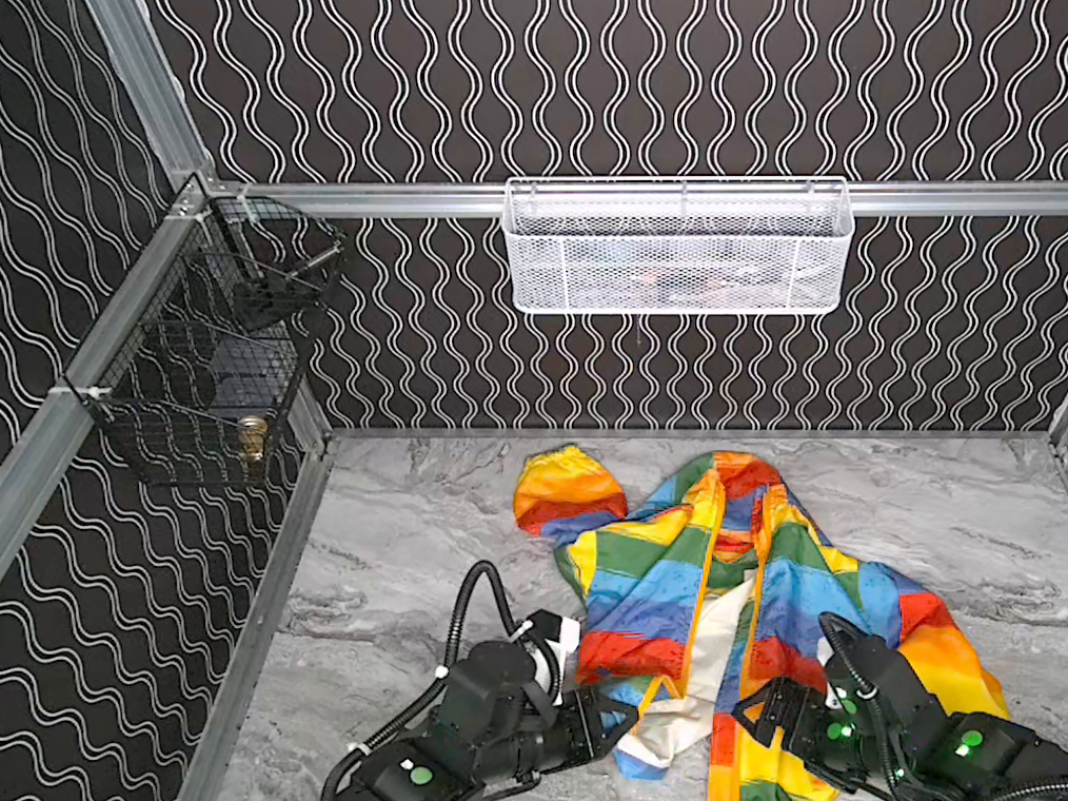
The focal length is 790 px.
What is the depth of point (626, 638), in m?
0.98
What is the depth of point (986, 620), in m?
1.02
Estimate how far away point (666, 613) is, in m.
0.99
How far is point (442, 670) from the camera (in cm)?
61.0
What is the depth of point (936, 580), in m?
1.05
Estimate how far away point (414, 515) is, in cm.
112.9
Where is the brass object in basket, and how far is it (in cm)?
(252, 425), 82.7 cm
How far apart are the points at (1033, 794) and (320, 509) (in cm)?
97.1
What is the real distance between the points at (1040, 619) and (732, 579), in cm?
40.1
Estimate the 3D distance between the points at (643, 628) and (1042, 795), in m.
0.52
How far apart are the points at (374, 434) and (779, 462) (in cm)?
63.9
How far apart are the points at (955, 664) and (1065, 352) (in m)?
0.53
